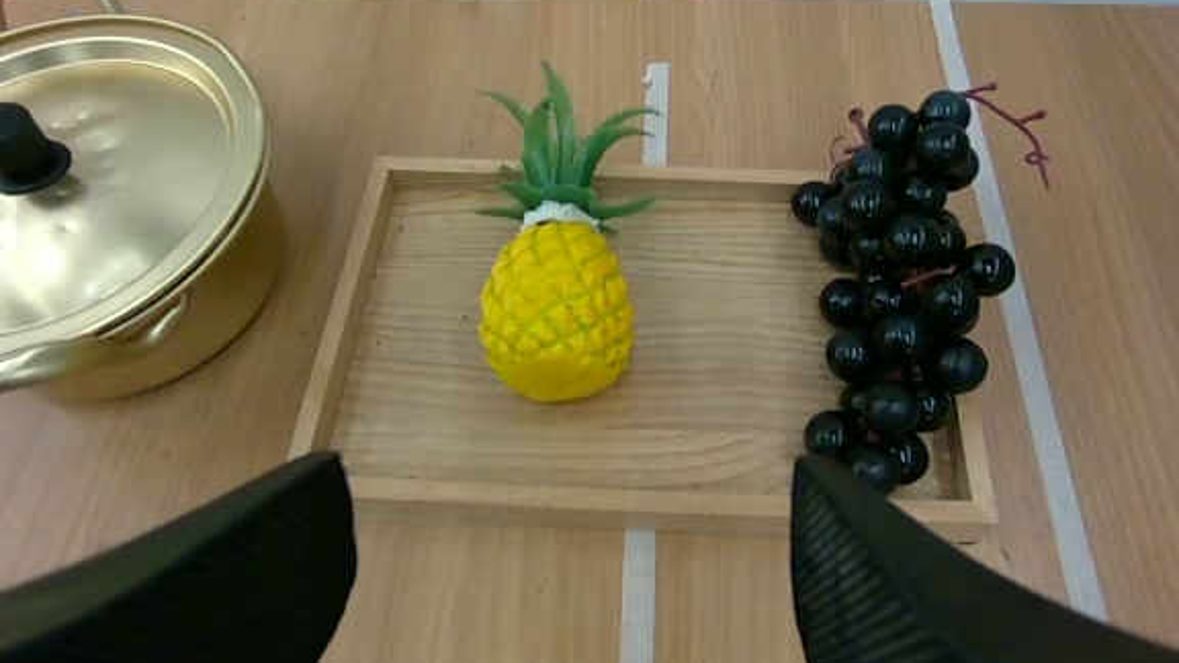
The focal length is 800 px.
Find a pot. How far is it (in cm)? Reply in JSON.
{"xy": [138, 209], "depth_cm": 29.4}
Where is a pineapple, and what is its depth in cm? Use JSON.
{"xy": [557, 307], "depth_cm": 28.1}
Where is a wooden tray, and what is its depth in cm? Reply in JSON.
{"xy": [688, 445], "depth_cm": 31.4}
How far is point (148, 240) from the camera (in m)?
0.29
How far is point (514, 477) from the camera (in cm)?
30.7
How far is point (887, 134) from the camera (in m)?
0.32
